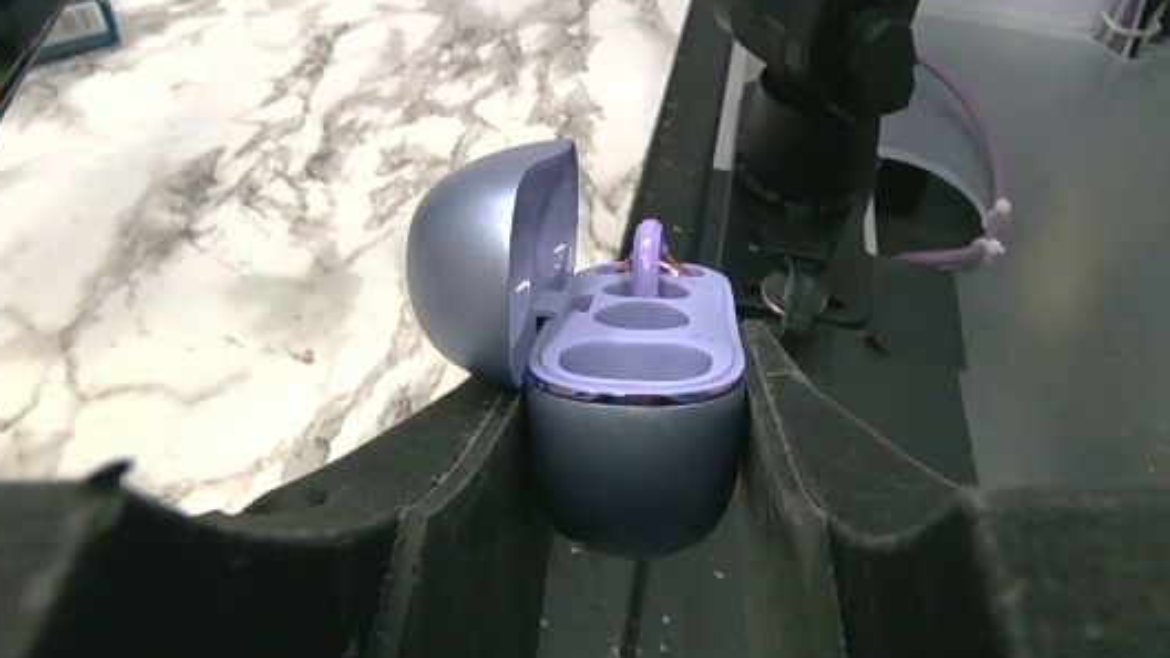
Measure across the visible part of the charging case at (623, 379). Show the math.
True span: about 5.3 cm
Opposite edges: (477, 159), (718, 520)
Span in the image = sqrt((718 - 477)^2 + (520 - 159)^2) = 434 px
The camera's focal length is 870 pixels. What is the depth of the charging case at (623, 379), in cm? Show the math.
Distance = focal length * true span / span in the image = 870 * 5.3 / 434 = 10.6 cm
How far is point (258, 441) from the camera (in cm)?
30.6
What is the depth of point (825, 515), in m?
0.07
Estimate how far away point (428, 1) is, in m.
0.58
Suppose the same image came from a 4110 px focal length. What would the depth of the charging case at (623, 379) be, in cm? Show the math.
Distance = focal length * true span / span in the image = 4110 * 5.3 / 434 = 50.2 cm
